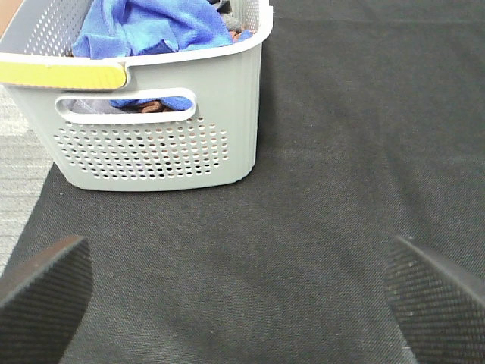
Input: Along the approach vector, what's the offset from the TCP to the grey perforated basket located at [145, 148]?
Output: 254 mm
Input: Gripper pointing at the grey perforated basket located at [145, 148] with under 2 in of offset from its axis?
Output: No
